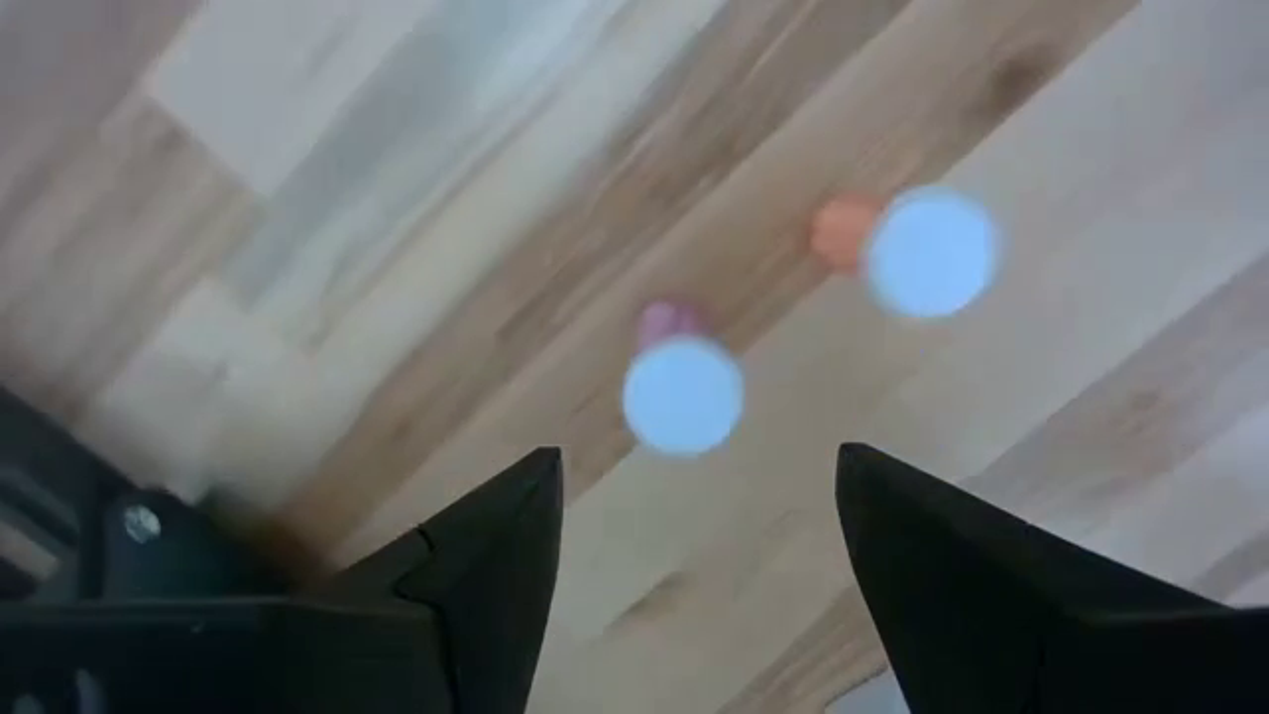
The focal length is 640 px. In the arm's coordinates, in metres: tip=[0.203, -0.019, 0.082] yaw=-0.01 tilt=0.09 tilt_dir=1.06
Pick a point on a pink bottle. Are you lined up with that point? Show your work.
Pink bottle: pixel (683, 393)
Where the gripper would land: (680, 408)
Gap right in the picture ≈ 0.000 m
Gap up in the picture ≈ 0.003 m
Picture right, in the arm's axes = (cos(yaw), sin(yaw)) = (cos(-0.01), sin(-0.01)) = (1.000, -0.010)
Picture up, in the arm's axes = (-sin(yaw), cos(yaw)) = (0.010, 1.000)
Move = gap right × picture right + gap up × picture up = 0.000 × (1.000, -0.010) + 0.003 × (0.010, 1.000) = (0.000, 0.003) m
Target = tip + move = (0.203, -0.019) + (0.000, 0.003) = (0.203, -0.016) m
Length of the move = √(0.000² + 0.003²) = 0.003 m
Lined up (within 0.02 m)? 0.003 < 0.02, so yes
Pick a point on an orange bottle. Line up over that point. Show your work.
Orange bottle: pixel (926, 252)
Where the gripper would land: (680, 408)
Gap right in the picture ≈ 0.051 m
Gap up in the picture ≈ 0.034 m
Picture right, in the arm's axes = (cos(yaw), sin(yaw)) = (cos(-0.01), sin(-0.01)) = (1.000, -0.010)
Picture up, in the arm's axes = (-sin(yaw), cos(yaw)) = (0.010, 1.000)
Move = gap right × picture right + gap up × picture up = 0.051 × (1.000, -0.010) + 0.034 × (0.010, 1.000) = (0.051, 0.033) m
Target = tip + move = (0.203, -0.019) + (0.051, 0.033) = (0.254, 0.014) m
Length of the move = √(0.051² + 0.033²) = 0.061 m
Lined up before the move (within 0.02 m)? 0.061 ≥ 0.02, so no
